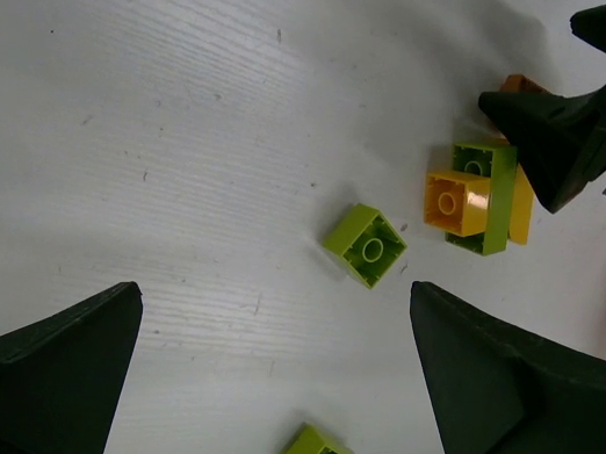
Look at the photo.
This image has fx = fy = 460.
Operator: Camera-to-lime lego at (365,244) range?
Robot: about 236 millimeters
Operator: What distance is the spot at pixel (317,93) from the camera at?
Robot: about 225 millimeters
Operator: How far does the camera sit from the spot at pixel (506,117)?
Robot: about 254 millimeters
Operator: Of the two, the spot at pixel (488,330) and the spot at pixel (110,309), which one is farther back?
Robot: the spot at pixel (110,309)
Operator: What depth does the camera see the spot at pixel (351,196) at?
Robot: about 251 millimeters
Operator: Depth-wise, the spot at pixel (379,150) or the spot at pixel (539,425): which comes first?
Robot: the spot at pixel (539,425)
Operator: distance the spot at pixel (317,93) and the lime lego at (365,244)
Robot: about 79 millimeters
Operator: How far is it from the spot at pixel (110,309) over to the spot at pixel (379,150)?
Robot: about 172 millimeters
